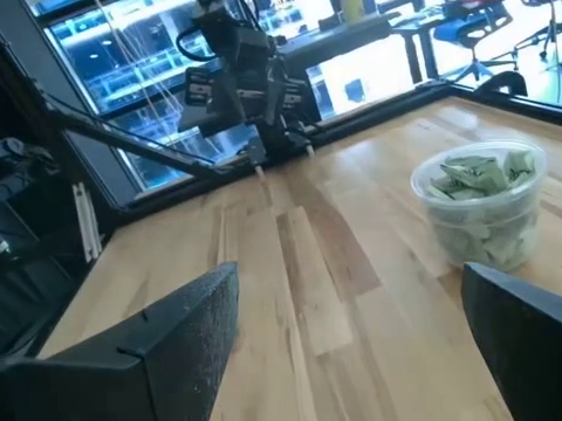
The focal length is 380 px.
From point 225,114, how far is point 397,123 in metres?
0.34

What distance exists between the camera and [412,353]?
0.28m

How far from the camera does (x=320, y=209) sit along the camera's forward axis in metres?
0.53

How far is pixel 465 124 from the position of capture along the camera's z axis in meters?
0.59

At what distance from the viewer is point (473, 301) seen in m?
0.09

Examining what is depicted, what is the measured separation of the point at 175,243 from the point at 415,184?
41.6cm

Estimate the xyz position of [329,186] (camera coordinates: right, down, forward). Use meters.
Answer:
(0.076, -0.037, 0.584)

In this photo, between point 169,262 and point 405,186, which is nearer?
point 405,186

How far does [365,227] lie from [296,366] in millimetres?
195

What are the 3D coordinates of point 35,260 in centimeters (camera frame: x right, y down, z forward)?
(-43.6, 8.9, 72.4)

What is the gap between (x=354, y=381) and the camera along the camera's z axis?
0.906ft

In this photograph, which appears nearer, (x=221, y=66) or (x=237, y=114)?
(x=237, y=114)

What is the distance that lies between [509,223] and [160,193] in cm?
65.7

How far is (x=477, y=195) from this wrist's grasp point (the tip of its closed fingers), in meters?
0.22

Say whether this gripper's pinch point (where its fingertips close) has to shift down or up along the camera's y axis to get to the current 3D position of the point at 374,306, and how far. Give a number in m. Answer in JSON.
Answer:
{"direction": "down", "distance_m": 0.067}

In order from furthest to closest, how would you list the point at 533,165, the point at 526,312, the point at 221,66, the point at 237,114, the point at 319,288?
1. the point at 221,66
2. the point at 237,114
3. the point at 319,288
4. the point at 533,165
5. the point at 526,312

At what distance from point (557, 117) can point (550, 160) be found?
0.381 feet

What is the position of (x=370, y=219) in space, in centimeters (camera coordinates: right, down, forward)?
(11.0, 1.1, 45.9)

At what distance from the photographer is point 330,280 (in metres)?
0.39

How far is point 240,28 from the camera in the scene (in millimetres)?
571

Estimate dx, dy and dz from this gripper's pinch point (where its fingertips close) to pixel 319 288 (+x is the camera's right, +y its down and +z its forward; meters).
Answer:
(0.017, 0.060, 0.277)

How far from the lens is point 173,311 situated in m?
0.08

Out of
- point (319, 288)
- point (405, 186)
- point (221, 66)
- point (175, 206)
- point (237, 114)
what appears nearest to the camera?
point (319, 288)

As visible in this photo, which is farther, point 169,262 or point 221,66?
point 221,66

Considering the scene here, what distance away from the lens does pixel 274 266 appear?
449mm

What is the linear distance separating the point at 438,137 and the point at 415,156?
66mm

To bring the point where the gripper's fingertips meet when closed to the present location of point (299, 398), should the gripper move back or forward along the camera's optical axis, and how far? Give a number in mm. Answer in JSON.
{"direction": "forward", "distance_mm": 176}
